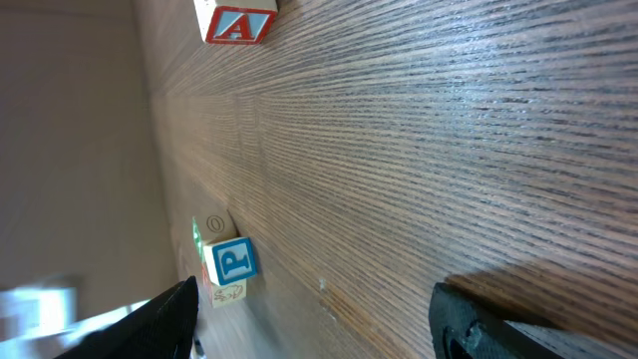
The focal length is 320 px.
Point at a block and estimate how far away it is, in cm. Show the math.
Pixel: (235, 20)
Opposite edges: (198, 22), (271, 22)
Size in pixels = 271 - 198 = 73 px
Actual size ≈ 3.4 cm
Distance = focal length * actual size / size in pixels = 320 * 3.4 / 73 = 14.9 cm
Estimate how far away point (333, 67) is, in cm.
11.9
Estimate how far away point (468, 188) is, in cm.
8.1
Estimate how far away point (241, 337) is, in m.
0.330
